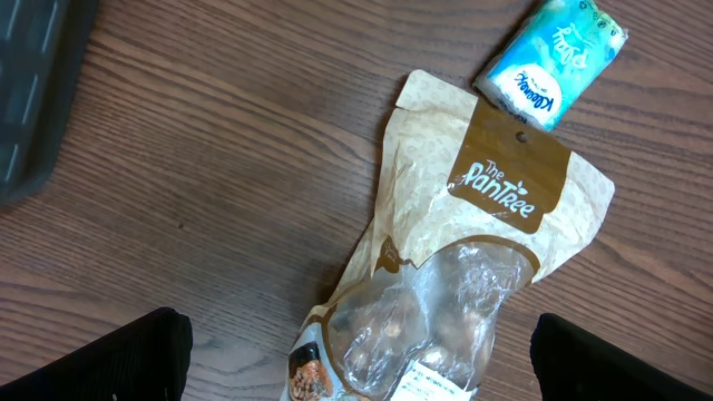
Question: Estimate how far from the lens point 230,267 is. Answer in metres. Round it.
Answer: 0.24 metres

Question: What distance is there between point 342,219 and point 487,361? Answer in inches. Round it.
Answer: 5 inches

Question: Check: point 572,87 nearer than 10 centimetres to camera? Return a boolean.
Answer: false

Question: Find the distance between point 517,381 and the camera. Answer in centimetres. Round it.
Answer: 26 centimetres

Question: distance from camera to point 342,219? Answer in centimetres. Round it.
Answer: 24 centimetres

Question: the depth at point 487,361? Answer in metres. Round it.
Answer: 0.22 metres

